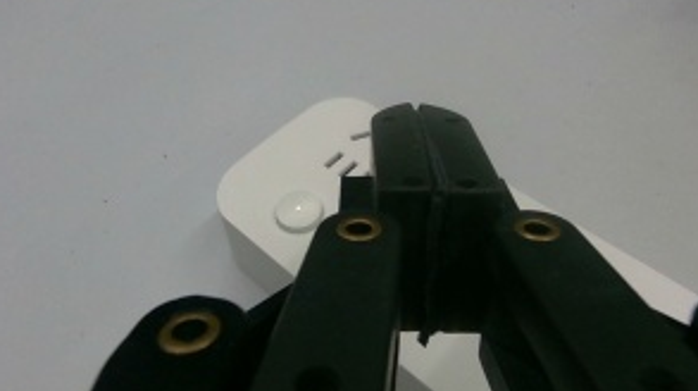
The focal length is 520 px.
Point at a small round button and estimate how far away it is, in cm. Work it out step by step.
Location: (296, 210)
Edge pixels: (275, 212), (322, 212)
Span in pixels = 322 - 275 = 47 px
Physical span ≈ 1.5 cm
Distance = focal length × physical span / span in pixels = 520 × 1.5 / 47 = 16.6 cm
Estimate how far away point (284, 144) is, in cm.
18.0
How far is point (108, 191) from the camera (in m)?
0.209
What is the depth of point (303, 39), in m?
0.272
